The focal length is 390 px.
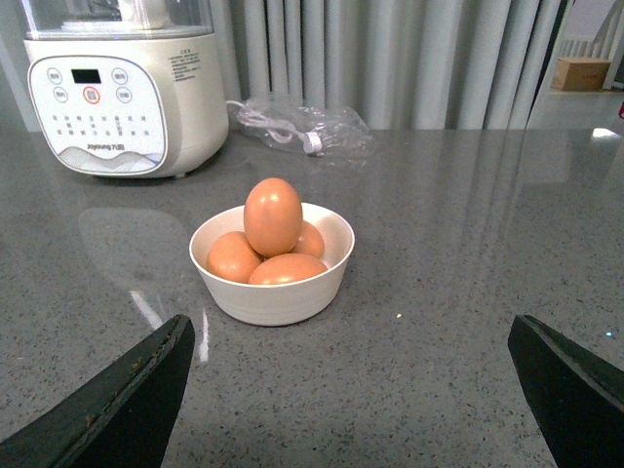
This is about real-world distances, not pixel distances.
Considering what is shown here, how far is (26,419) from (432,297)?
0.27m

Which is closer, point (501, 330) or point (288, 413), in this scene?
point (288, 413)

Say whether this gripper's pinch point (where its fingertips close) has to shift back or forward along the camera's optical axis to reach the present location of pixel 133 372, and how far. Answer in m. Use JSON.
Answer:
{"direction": "back", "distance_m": 0.026}

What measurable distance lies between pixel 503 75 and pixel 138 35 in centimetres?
58.9

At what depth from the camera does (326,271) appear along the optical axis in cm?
26.9

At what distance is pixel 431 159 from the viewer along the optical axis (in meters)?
0.57

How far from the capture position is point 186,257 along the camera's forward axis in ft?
1.14

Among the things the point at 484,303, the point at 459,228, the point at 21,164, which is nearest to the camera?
the point at 484,303

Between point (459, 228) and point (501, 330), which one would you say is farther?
point (459, 228)

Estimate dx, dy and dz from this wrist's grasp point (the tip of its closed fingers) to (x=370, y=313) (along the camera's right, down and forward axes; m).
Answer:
(0.033, 0.031, 0.181)

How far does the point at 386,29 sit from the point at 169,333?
67.8 centimetres

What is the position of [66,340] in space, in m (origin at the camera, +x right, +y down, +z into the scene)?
(-0.167, 0.069, 0.260)

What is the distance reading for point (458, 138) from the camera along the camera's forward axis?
2.154 feet

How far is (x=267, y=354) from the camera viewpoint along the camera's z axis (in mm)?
249

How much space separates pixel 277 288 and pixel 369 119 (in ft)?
1.89

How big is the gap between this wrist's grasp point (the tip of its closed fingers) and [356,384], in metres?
0.14

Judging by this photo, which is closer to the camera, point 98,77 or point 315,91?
point 98,77

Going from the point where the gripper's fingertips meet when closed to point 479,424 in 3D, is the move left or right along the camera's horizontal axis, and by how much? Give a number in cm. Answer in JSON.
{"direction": "right", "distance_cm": 8.1}

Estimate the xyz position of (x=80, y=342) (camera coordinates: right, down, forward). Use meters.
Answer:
(-0.156, 0.070, 0.258)

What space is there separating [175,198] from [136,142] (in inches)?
2.96

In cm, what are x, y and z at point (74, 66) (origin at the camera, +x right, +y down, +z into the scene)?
(-24.9, -18.0, 40.2)

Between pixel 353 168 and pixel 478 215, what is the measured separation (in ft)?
0.62

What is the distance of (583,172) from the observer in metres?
0.52

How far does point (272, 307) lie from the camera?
9.76 inches

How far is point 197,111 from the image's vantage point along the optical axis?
1.526ft

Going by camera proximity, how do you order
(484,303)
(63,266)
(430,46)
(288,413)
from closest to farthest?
1. (288,413)
2. (484,303)
3. (63,266)
4. (430,46)

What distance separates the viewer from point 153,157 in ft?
1.47
